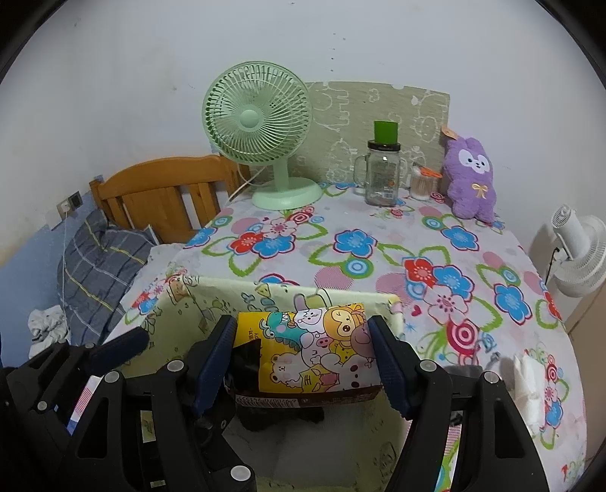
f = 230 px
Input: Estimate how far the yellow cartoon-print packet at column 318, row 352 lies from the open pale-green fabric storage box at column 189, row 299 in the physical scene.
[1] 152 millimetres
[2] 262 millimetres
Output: [1] 152 millimetres
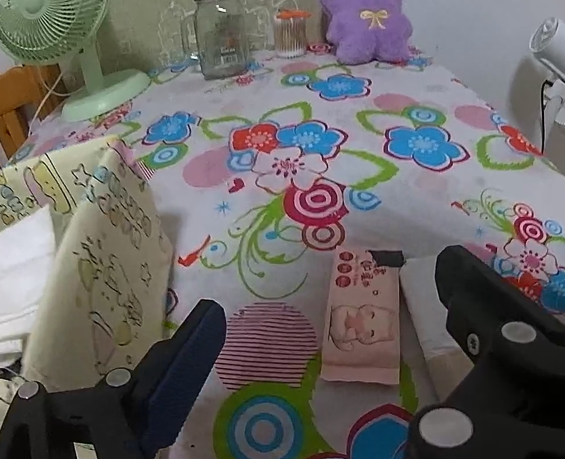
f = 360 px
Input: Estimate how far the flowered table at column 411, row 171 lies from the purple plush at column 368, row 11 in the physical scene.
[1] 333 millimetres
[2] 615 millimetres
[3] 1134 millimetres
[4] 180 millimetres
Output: [1] 333 millimetres
